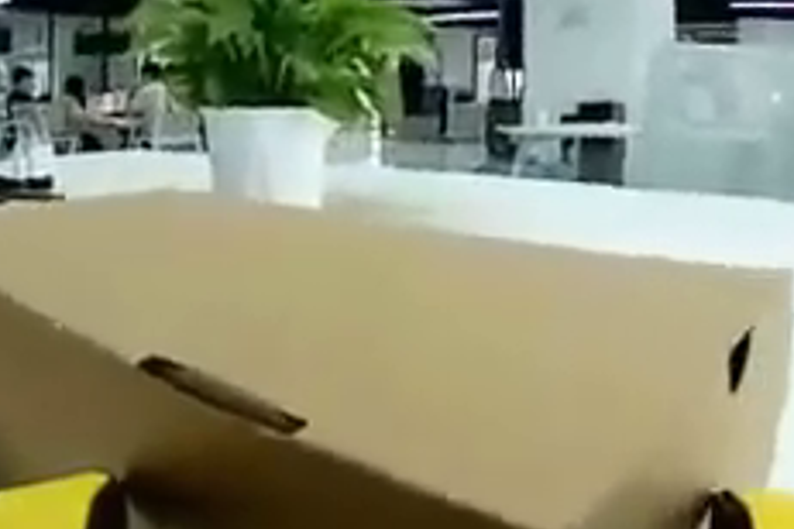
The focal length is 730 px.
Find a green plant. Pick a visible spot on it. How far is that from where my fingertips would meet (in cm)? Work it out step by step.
Where the fingertips would meet: at (451, 465), depth ~ 12.8 cm
Green plant: at (262, 29), depth ~ 78.4 cm
Forward = object depth - fingertip depth = 78.4 - 12.8 = 65.6 cm
Right of the fingertips ~ -15.4 cm
Down from the fingertips ~ -21.3 cm
Distance = sqrt(forward**2 + right**2 + down**2) = sqrt(65.6**2 + (-15.4)**2 + (-21.3)**2) = 70.7 cm
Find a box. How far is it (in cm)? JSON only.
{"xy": [417, 458], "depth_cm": 8.7}
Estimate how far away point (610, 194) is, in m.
1.07
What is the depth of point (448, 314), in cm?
15.0
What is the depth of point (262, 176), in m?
0.83
